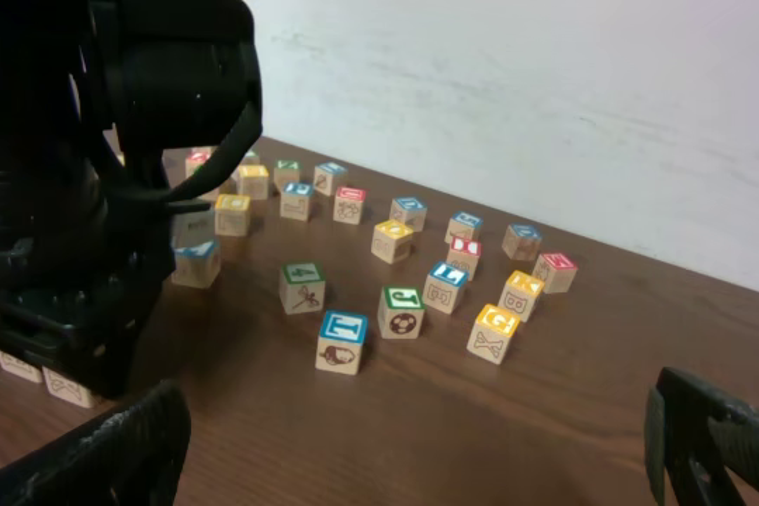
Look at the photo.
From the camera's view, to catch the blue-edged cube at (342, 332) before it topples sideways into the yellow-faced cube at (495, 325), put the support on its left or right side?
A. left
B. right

B

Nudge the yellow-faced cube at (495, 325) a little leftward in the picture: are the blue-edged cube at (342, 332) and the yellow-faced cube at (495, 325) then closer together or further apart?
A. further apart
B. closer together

B

